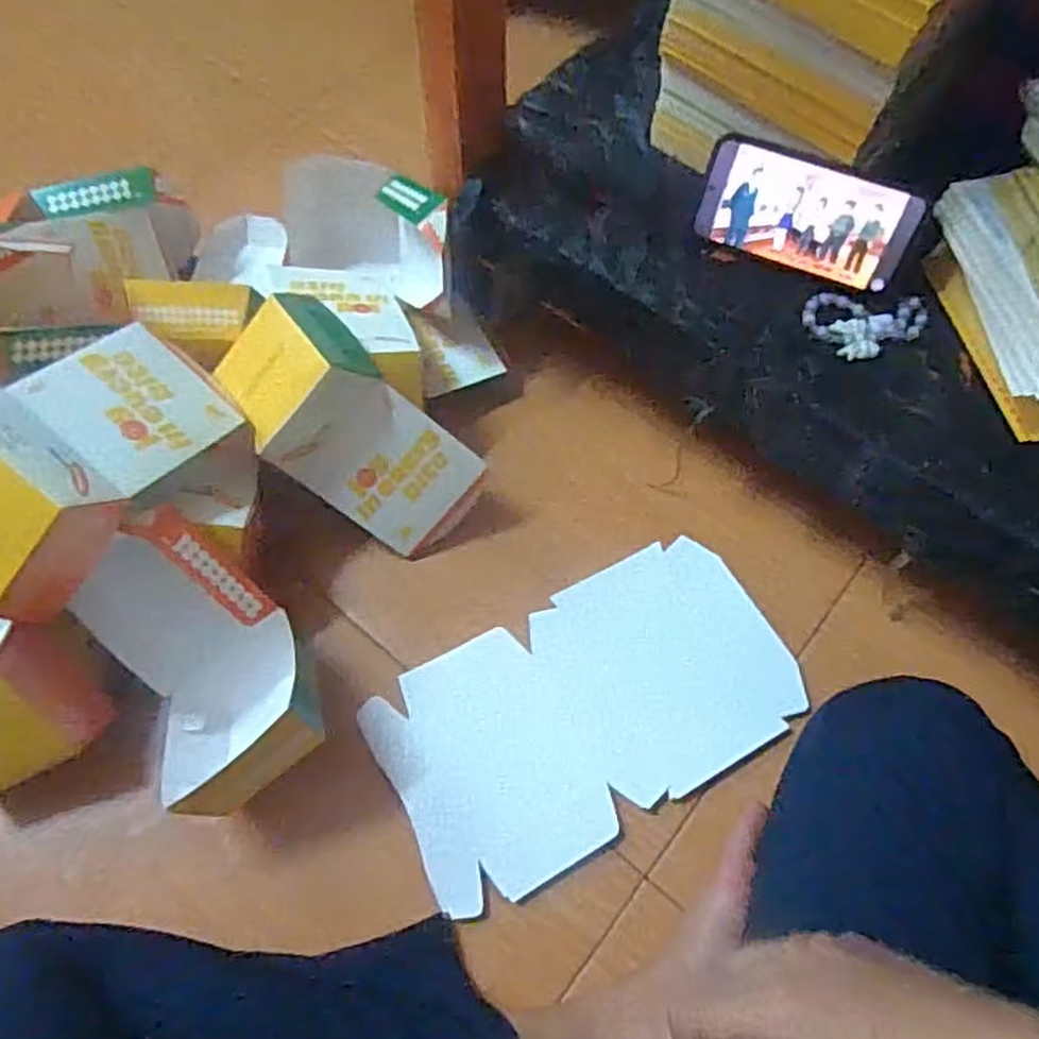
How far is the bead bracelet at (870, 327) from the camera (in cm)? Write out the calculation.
Opposite edges: (800, 317), (927, 324)
Real span across the view ≈ 9.5 cm
Span in the image = √((927 - 800)² + (324 - 317)²) = 127 px
Focal length ≈ 780 px
Distance from the camera = focal length · real span / span in the image = 780 · 9.5 / 127 = 58.3 cm
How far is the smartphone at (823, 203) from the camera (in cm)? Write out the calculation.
Opposite edges: (705, 181), (908, 246)
Real span across the view ≈ 16.0 cm
Span in the image = √((908 - 705)² + (246 - 181)²) = 213 px
Distance from the camera = focal length · real span / span in the image = 780 · 16.0 / 213 = 58.6 cm
